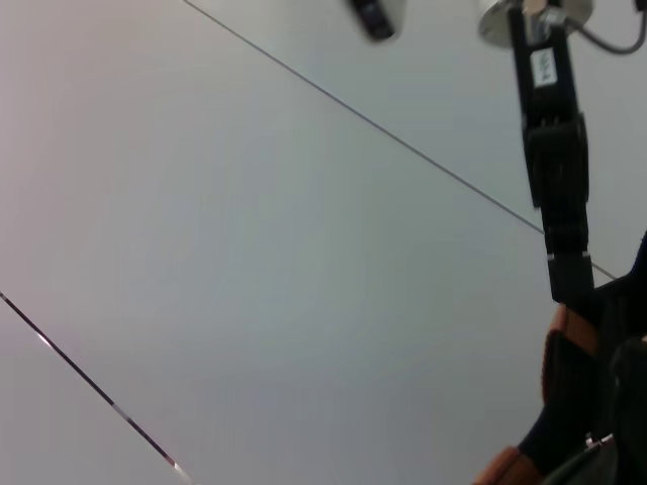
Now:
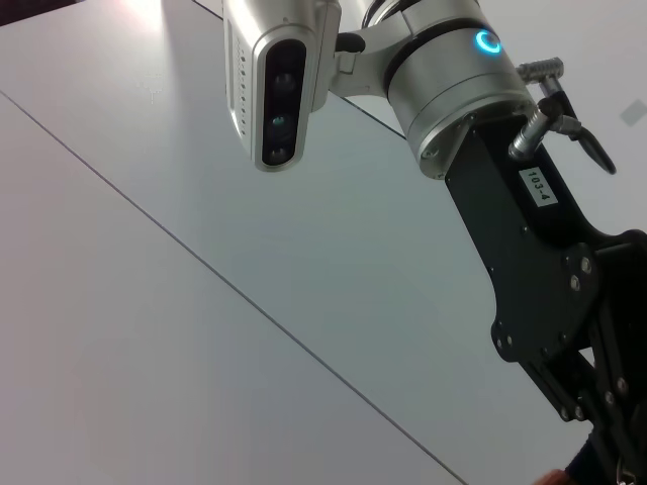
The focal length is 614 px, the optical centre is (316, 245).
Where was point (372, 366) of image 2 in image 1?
[495, 166]
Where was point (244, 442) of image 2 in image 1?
[375, 244]
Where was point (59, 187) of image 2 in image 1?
[164, 25]
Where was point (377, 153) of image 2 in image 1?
out of view
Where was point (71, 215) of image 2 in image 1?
[180, 51]
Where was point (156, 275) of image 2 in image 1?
[270, 100]
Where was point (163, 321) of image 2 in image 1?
[284, 144]
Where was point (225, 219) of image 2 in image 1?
[329, 36]
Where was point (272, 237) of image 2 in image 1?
[379, 49]
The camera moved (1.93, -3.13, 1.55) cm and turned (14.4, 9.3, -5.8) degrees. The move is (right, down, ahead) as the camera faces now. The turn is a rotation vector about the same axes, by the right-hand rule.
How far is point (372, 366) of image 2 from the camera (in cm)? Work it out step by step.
Match in image 1: (495, 166)
Lens distortion: small
Corrected for the turn = (495, 166) rotated by (-14.4, -9.3, 5.8) degrees = (390, 334)
Shift in y = 334 - 366 = -32 px
Pixels from centre = 334 - 245 = 89 px
Depth = (focal length × move down - pixels from centre × move ahead) / shift = (614 × (-3.13) - 89 × 1.55) / (-32) = (-1921.82 - 137.95) / (-32) = -2059.77 / (-32) = 64.4 cm
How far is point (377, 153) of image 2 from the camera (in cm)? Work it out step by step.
Match in image 1: out of view, so can't triangulate
Depth by eye ≈ 89.6 cm
